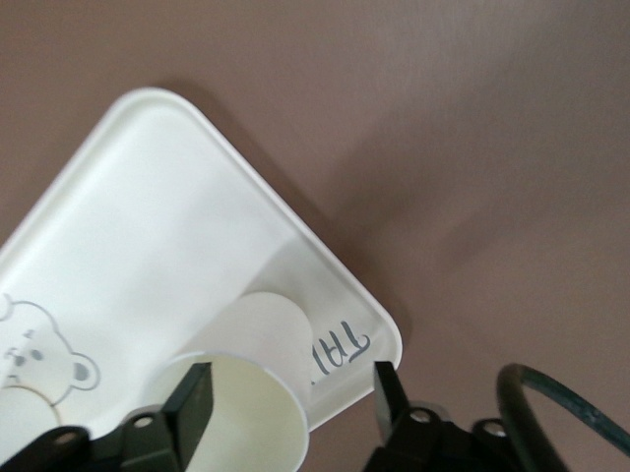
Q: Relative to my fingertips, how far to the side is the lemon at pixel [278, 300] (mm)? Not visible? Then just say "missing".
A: missing
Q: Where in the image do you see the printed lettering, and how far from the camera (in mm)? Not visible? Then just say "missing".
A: [341, 350], 239 millimeters
